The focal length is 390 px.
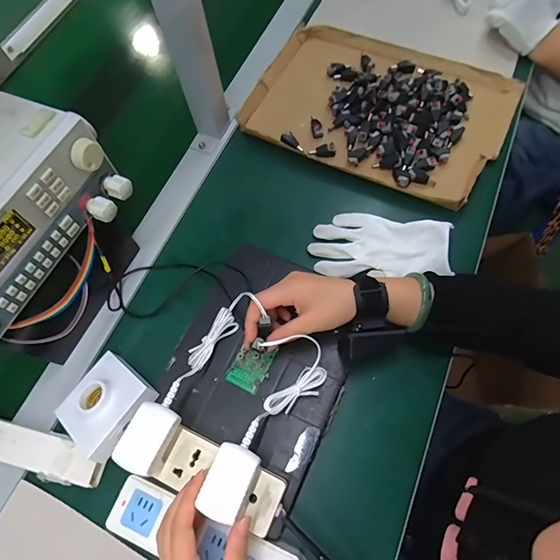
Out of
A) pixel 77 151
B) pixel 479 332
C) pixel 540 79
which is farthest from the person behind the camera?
pixel 540 79

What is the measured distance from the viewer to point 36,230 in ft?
1.195

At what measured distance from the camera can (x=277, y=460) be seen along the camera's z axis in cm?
41.0

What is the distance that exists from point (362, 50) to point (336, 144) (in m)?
0.205

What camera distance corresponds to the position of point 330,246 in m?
0.515

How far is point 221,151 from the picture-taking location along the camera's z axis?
590 mm

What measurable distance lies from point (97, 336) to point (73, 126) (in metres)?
0.250

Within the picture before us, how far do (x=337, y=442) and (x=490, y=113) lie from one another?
528 mm

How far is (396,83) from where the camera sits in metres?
0.618

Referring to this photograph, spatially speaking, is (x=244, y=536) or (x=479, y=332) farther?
(x=479, y=332)

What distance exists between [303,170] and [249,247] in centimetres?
15.5

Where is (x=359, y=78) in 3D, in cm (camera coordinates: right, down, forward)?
(12.4, -31.1, 59.9)

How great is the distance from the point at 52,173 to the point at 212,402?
28.1 centimetres

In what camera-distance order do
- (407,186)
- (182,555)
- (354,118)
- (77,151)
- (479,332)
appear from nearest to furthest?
(182,555), (77,151), (479,332), (407,186), (354,118)

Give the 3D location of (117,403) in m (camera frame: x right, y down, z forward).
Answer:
(-0.175, 0.133, 0.415)

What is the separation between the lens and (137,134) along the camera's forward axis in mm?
711

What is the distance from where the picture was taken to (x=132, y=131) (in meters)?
0.705

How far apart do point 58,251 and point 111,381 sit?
0.500 ft

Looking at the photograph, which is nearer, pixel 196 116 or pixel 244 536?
pixel 244 536

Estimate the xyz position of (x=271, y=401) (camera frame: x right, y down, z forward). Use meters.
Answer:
(-0.009, 0.126, 0.402)

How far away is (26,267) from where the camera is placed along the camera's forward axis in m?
0.368

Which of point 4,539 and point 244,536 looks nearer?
point 244,536

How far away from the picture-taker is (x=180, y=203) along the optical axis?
1.871 ft
